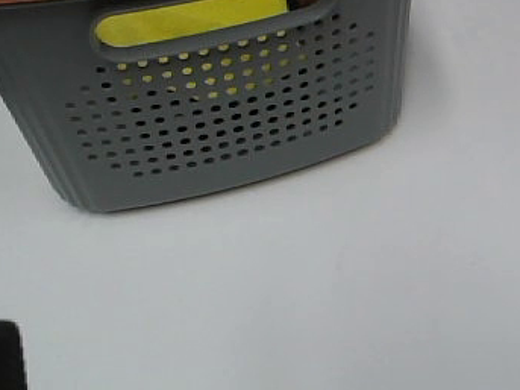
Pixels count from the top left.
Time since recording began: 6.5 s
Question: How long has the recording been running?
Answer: 6.5 seconds

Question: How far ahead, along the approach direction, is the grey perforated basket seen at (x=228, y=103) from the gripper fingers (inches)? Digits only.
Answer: 11.6

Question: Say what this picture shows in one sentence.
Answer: A grey plastic basket with something yellow inside sits on a plain white surface.

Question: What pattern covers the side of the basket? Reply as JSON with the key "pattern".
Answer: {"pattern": "rows of small holes"}

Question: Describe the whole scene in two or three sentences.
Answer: A grey plastic basket with a handle opening stands on a smooth white surface at the top of the view, and something bright yellow shows through its openings. Most of the surface in front of it is empty. A dark shape pokes in at the lower left edge.

